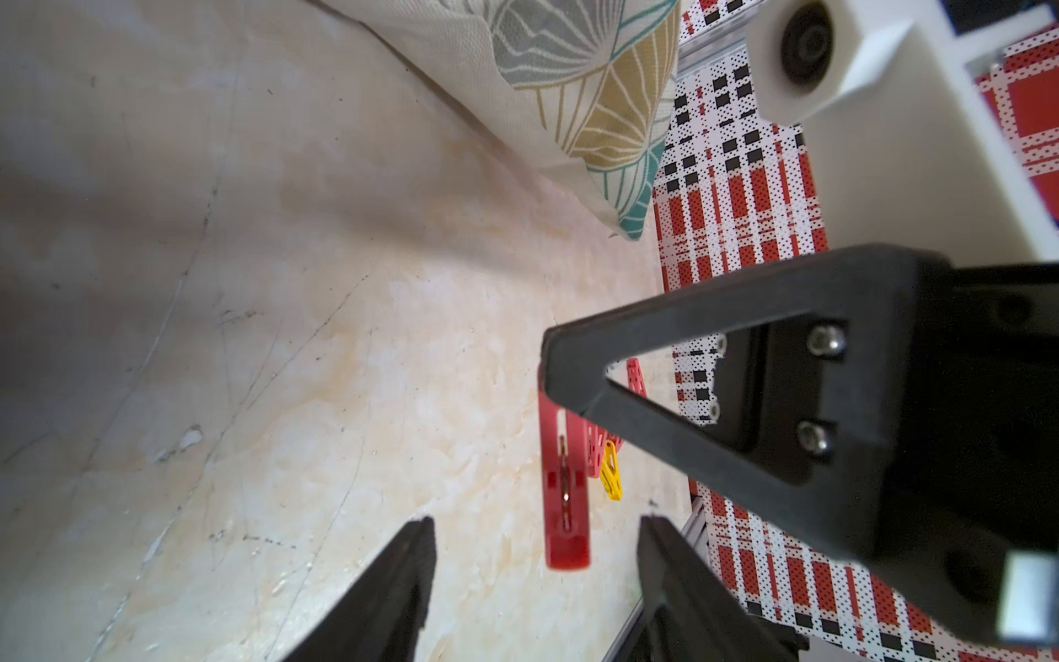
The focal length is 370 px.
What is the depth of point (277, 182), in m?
0.17
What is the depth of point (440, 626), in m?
0.21
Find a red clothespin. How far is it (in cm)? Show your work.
Location: (568, 516)
Opposite edges: (542, 480), (586, 478)
Apparent span = sqrt((586 - 542)^2 + (480 - 478)^2) = 44 px
Actual span ≈ 1.3 cm
Depth = focal length * actual span / apparent span = 370 * 1.3 / 44 = 10.9 cm
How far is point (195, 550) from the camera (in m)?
0.13
